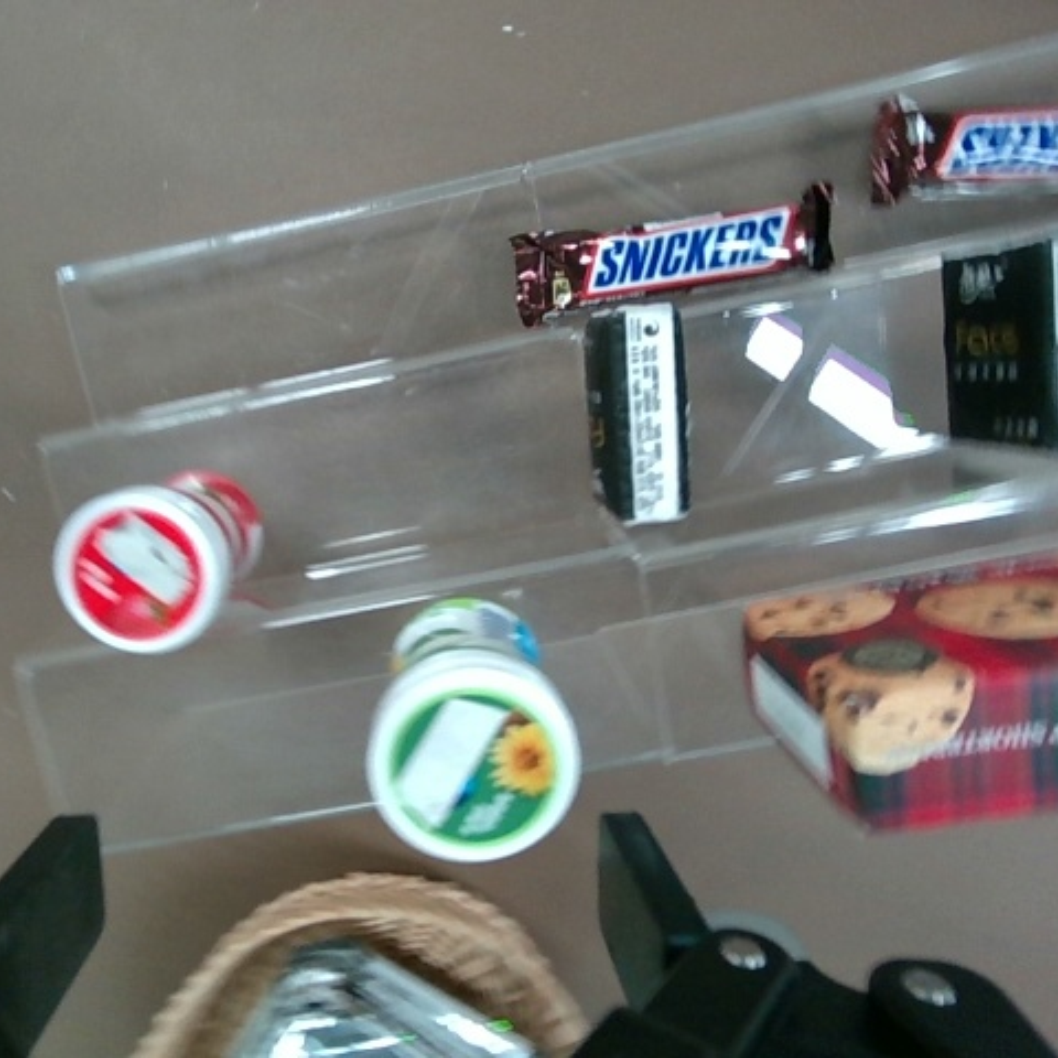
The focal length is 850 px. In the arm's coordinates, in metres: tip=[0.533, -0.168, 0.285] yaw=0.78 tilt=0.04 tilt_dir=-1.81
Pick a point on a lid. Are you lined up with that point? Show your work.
Lid: pixel (139, 552)
Going straight down, the gripper lands at: (382, 687)
Offset right in the image ~ -0.083 m
Offset up in the image ~ 0.029 m
Image right, in the arm's axes = (cos(yaw), sin(yaw)) = (cos(0.78), sin(0.78)) = (0.711, 0.703)
Image up, in the arm's axes = (-sin(yaw), cos(yaw)) = (-0.703, 0.711)
Move = offset right * image right + offset up * image up = -0.083 * (0.711, 0.703) + 0.029 * (-0.703, 0.711) = (-0.079, -0.038) m
Target = tip + move = (0.533, -0.168) + (-0.079, -0.038) = (0.454, -0.206) m
Length of the move = sqrt((-0.079)**2 + (-0.038)**2) = 0.088 m
Lined up (within 0.02 m)? 0.088 >= 0.02, so no
